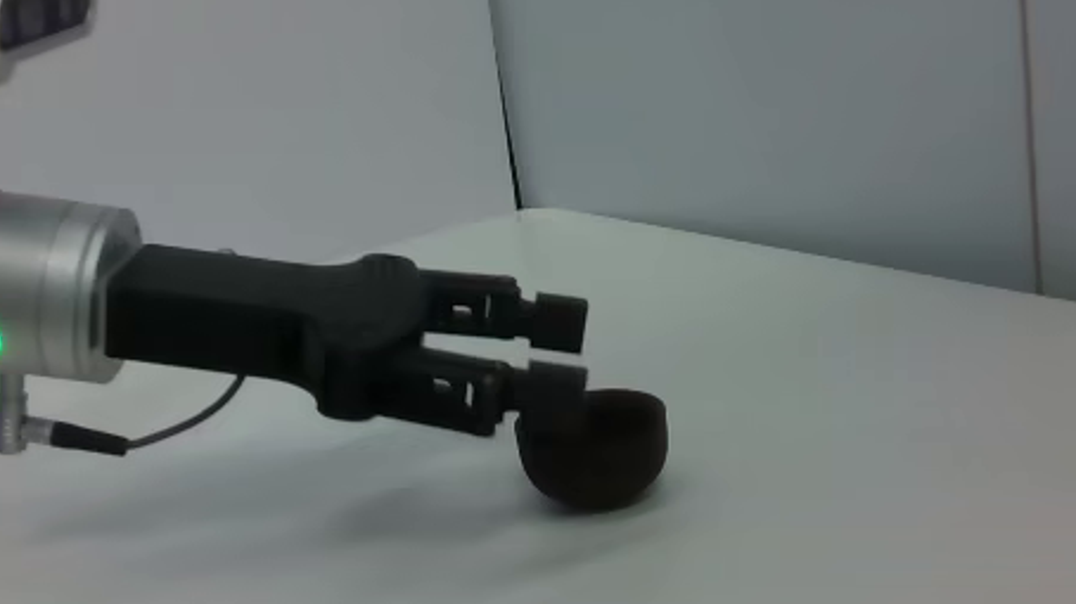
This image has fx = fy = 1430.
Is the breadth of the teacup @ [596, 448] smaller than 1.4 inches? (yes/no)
no
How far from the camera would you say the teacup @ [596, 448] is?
Estimated at 46.4 centimetres.
